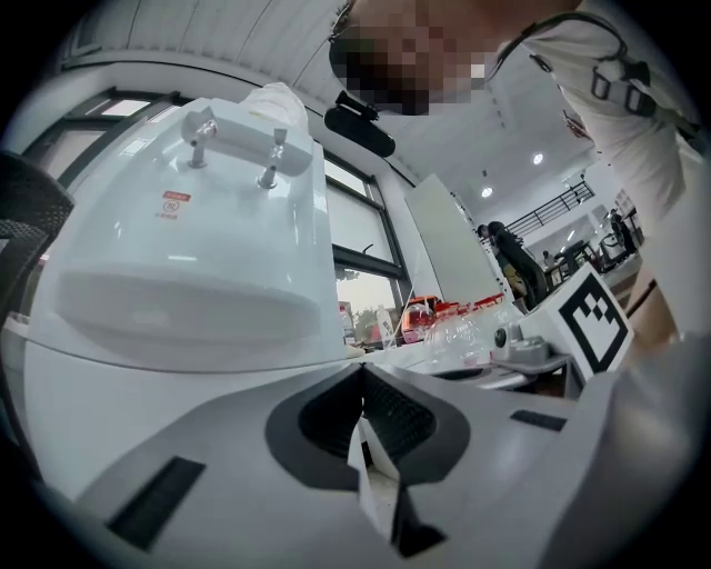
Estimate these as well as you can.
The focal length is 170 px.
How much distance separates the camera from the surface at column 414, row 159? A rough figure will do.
That's 232cm.
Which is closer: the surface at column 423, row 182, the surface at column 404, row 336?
The surface at column 404, row 336 is the nearer one.
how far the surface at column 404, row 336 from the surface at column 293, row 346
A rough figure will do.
Approximately 104cm.
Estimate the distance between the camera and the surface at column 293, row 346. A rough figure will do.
13cm or so.
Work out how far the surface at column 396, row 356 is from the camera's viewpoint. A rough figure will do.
Roughly 68cm.
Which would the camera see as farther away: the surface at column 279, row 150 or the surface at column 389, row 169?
It's the surface at column 389, row 169.
